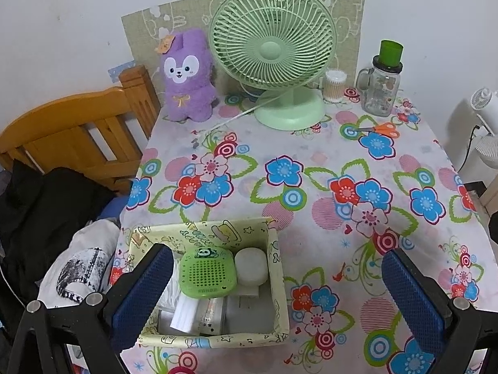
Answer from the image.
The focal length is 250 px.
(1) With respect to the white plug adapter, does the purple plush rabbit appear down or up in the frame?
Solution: up
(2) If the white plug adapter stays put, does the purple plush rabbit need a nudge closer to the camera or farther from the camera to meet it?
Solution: closer
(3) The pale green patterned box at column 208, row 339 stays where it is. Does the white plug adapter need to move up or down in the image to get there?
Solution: down
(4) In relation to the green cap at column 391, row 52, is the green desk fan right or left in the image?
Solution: left
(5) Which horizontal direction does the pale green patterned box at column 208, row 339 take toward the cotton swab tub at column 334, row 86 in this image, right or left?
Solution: right
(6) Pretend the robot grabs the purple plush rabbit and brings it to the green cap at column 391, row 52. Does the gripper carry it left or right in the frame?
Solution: right
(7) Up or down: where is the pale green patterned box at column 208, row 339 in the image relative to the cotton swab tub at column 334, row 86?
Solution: down
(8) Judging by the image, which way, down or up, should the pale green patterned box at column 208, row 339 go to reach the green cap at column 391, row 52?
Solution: up
